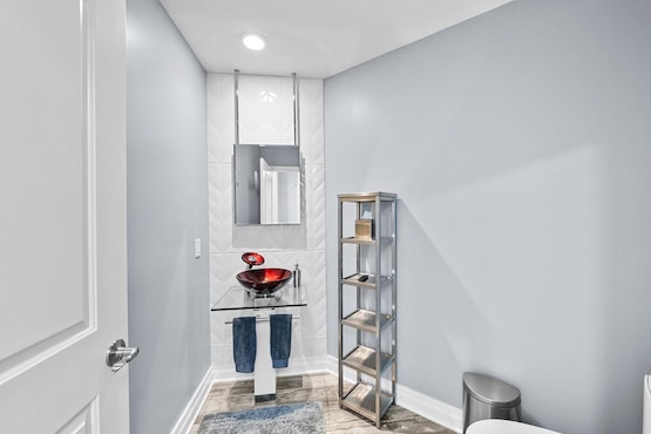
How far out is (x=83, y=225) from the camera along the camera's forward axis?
2.36ft

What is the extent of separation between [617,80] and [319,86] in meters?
1.78

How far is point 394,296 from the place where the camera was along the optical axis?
1923 millimetres

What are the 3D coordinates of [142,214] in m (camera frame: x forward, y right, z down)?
(1.32, -0.81, -0.01)

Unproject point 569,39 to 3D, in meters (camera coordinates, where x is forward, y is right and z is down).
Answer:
(1.32, 1.15, -0.84)

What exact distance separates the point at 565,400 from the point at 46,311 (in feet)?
6.50

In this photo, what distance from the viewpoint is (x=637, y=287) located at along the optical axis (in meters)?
1.20

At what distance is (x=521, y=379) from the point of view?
56.9 inches

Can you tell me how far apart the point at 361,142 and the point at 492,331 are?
1.44 metres

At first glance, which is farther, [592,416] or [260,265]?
[260,265]

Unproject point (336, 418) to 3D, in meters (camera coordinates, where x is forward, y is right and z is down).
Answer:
(1.81, 0.07, 1.26)

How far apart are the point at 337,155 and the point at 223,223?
103 centimetres

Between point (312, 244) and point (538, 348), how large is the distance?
156 cm

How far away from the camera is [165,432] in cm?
151

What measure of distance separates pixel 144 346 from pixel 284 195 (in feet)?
4.33

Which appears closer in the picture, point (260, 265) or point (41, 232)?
point (41, 232)

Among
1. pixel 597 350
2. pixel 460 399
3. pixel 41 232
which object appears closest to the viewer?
pixel 41 232

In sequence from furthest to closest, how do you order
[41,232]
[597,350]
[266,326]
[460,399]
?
[266,326], [460,399], [597,350], [41,232]

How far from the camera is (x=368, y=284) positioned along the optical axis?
5.82 ft

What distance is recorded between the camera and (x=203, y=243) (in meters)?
2.16

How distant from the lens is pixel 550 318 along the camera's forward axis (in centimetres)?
137

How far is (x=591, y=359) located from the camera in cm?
128

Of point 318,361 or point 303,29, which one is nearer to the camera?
point 303,29
